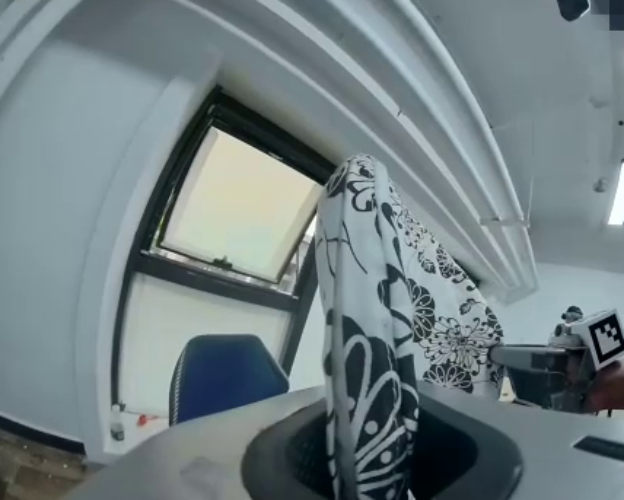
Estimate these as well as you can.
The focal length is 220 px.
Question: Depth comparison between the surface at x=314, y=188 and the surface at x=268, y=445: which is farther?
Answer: The surface at x=314, y=188

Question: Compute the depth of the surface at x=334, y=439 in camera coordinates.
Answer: 6.5 cm

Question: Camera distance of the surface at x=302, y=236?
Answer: 104.3 cm

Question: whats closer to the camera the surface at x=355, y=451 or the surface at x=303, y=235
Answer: The surface at x=355, y=451

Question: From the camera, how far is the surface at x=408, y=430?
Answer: 6.1 cm

